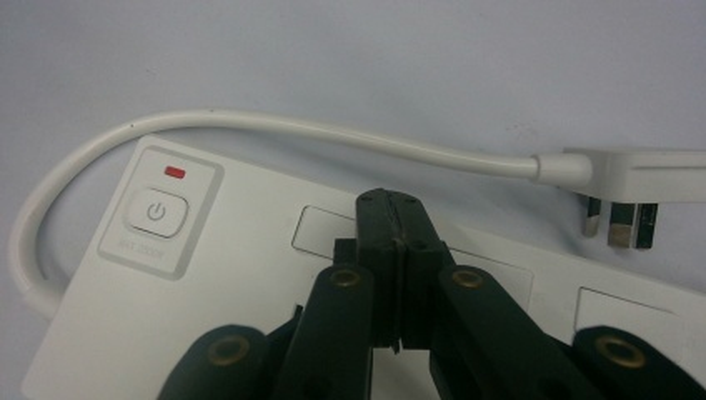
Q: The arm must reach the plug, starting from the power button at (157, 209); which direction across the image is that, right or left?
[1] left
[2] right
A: [2]
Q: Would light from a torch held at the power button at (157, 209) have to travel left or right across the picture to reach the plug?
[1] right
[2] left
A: [1]
